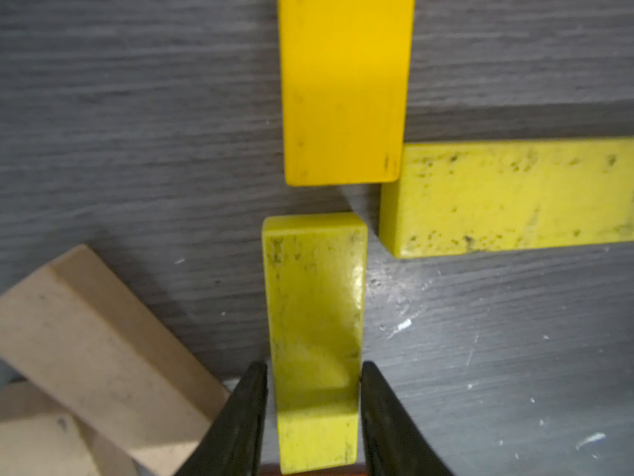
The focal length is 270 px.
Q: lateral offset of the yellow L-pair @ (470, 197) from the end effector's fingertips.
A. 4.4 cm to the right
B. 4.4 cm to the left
A. 4.4 cm to the right
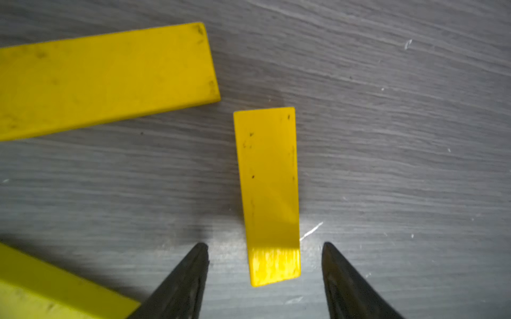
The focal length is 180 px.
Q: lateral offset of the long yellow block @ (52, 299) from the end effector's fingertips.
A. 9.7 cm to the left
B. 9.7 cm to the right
A. 9.7 cm to the left
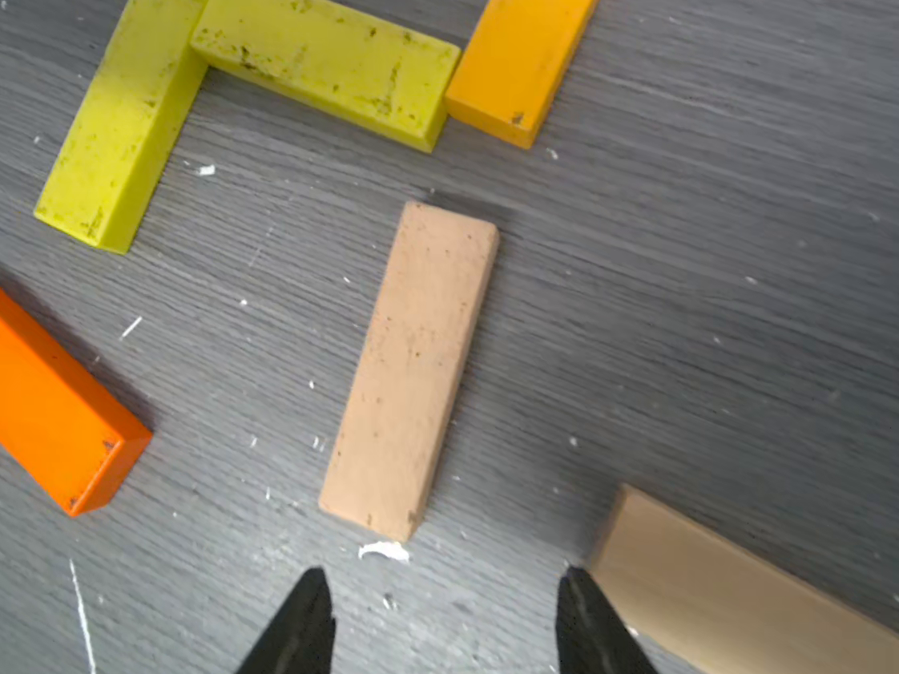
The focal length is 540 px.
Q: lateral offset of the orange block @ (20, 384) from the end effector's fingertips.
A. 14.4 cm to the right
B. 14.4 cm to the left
B. 14.4 cm to the left
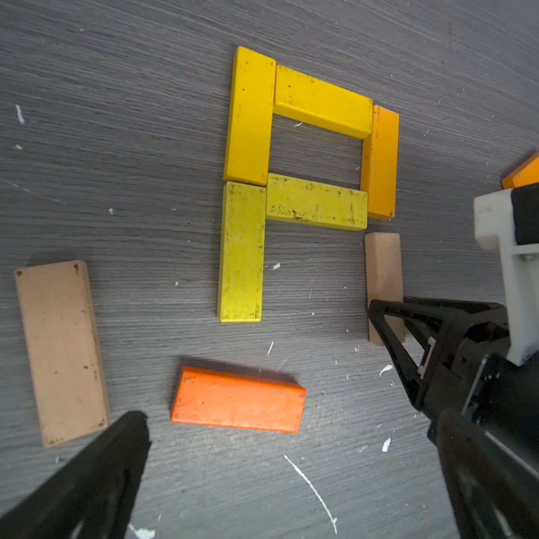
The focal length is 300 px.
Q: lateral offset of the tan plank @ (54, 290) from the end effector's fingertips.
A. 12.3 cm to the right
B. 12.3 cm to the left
B. 12.3 cm to the left
